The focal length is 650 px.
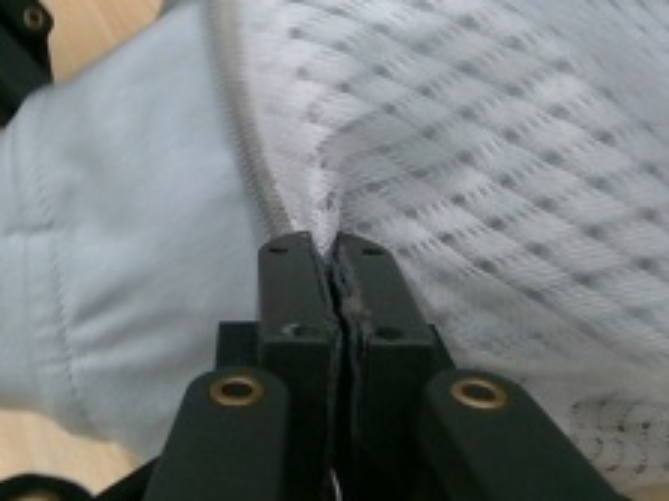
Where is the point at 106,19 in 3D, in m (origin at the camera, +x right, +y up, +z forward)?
(-0.097, 0.099, 0.266)

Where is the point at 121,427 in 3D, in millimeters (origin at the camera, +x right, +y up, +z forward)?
(-37, -31, 109)

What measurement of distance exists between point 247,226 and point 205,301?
1.4 cm

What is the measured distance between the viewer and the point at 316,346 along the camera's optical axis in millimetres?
74

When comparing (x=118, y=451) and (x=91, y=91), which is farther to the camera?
(x=118, y=451)

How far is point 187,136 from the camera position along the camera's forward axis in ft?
0.366

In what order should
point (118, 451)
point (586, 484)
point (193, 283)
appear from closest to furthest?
point (586, 484) < point (193, 283) < point (118, 451)

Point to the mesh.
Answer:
(550, 148)

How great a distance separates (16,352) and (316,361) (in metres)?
0.059

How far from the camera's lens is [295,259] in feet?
0.304

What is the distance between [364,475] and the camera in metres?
0.076

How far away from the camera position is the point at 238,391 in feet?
0.229

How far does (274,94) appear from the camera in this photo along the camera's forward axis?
110 millimetres

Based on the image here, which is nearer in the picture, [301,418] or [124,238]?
[301,418]

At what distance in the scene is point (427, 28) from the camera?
0.118 m

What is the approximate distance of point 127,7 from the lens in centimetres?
27.0

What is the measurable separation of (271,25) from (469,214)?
4.9cm

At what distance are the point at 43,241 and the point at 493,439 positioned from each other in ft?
0.268
